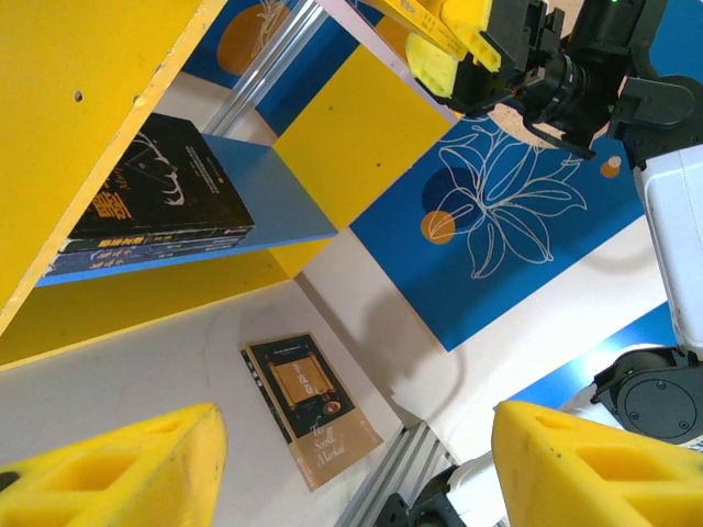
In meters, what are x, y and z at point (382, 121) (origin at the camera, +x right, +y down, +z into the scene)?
(0.049, -0.225, 0.686)

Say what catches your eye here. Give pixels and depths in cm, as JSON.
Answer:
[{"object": "brown book", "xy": [313, 407], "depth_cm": 60.4}]

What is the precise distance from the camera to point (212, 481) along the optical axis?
8.7 cm

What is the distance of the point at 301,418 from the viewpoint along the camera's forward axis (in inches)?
22.71

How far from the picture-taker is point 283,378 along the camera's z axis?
1.983 ft

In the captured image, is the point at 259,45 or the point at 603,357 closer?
the point at 603,357

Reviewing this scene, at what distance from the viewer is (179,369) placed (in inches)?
19.88

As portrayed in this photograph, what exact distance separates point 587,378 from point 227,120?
0.83 meters

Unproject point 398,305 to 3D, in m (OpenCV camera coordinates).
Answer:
(0.088, 0.082, 0.824)

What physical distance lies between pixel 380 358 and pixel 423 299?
152 mm

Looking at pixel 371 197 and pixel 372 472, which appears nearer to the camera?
pixel 372 472

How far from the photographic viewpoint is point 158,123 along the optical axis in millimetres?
440

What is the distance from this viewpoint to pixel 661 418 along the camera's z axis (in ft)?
1.19

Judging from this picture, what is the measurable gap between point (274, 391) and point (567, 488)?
0.55 meters

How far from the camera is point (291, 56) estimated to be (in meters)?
0.84

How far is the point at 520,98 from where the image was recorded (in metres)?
0.38

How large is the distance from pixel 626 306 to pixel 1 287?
0.77 m

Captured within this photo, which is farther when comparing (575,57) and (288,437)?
(288,437)
